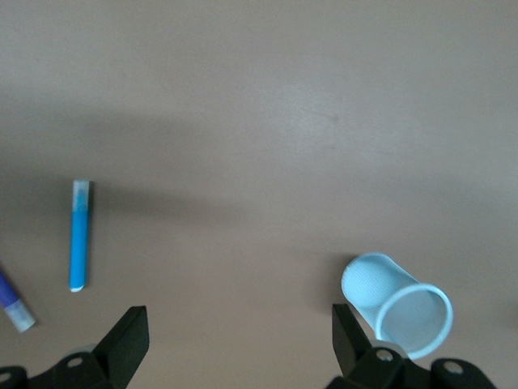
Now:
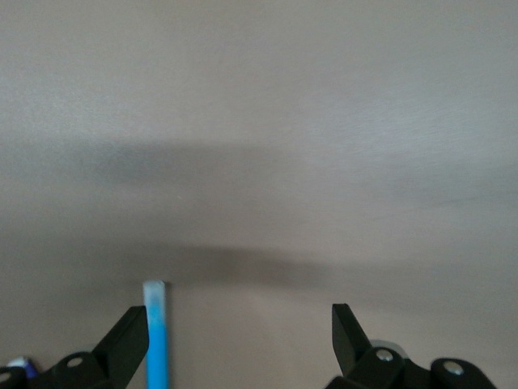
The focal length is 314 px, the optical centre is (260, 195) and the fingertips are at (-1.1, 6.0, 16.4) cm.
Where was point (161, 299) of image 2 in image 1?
[86, 192]
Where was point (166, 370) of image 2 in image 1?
[86, 244]
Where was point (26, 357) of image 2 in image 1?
out of view
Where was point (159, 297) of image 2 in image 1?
[85, 190]
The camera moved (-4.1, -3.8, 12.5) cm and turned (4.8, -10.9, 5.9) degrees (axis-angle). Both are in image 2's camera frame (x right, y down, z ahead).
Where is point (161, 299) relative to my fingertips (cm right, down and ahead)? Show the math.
Same point in image 1: (86, 192)
Lens distortion: small
With the camera's turn undone = (86, 192) rotated by (-4.8, 10.9, -5.9) degrees = (159, 231)
Disparity in y = 231 − 299 = -68 px
Pixels from centre = 231 − 195 = 36 px
Depth = (focal length × move down − pixels from centre × move ahead) / disparity = (314 × (-3.8) − 36 × 12.5) / (-68) = (-1193.2 − 450) / (-68) = -1643.2 / (-68) = 24.2 cm
Right of the camera = (x − centre x) × depth / focal length = (161 − 260) × 24.2 / 314 = -7.6 cm
Down from the camera = (y − centre y) × depth / focal length = (299 − 195) × 24.2 / 314 = 8.0 cm
From the fingertips = (right, down, depth) − fingertips = (-7.6, 8.0, 24.2) − (-1.1, 6.0, 16.4) = (-6.5, 2.0, 7.8) cm
Is that point where the fingertips would close? no
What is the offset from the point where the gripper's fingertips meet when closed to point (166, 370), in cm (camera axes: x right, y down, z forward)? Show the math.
Same point in image 1: (86, 244)
Lens distortion: small
With the camera's turn undone = (86, 244) rotated by (-4.8, 10.9, -5.9) degrees = (162, 280)
Disparity in y = 280 − 370 = -90 px
Pixels from centre = 280 − 195 = 85 px
Depth = (focal length × move down − pixels from centre × move ahead) / disparity = (314 × (-3.8) − 85 × 12.5) / (-90) = (-1193.2 − 1062.5) / (-90) = -2255.7 / (-90) = 25.1 cm
Right of the camera ≈ -7.6 cm
Down from the camera ≈ 14.2 cm
From the fingertips = (right, down, depth) − fingertips = (-7.6, 14.2, 25.1) − (-1.1, 6.0, 16.4) = (-6.5, 8.2, 8.7) cm
Is that point where the fingertips would close? no
